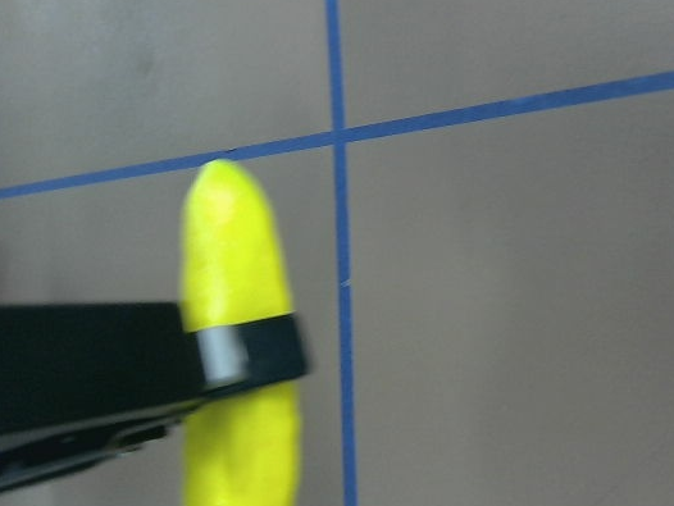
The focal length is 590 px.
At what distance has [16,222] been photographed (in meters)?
0.573

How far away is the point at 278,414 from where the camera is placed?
0.643ft

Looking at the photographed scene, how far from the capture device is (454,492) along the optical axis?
38.0 cm

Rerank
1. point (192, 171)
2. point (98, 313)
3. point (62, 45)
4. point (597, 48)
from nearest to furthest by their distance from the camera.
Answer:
point (98, 313), point (597, 48), point (192, 171), point (62, 45)

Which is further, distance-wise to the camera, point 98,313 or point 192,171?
point 192,171

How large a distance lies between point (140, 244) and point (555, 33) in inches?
14.02

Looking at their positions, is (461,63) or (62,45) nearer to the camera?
(461,63)

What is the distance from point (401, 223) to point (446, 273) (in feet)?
0.149

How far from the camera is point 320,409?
0.423 metres

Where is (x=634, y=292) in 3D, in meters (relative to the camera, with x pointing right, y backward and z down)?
(0.170, -0.336, 0.023)

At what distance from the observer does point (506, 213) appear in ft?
1.208

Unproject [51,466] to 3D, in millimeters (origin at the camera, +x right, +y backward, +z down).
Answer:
(-73, -154, 55)

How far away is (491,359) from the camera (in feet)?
1.216

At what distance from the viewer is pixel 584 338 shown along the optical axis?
1.140 feet

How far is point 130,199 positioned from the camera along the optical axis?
1.667 ft

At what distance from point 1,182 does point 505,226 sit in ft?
1.607

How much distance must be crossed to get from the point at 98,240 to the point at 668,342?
0.445 metres

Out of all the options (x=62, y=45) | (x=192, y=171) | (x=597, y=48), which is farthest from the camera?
(x=62, y=45)

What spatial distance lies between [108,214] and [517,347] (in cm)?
35.9

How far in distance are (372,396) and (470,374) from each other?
7.1 cm

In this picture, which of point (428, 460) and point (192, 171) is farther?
point (192, 171)

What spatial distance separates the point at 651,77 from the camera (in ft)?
1.094

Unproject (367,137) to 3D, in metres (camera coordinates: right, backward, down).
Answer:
(0.021, -0.411, -0.081)
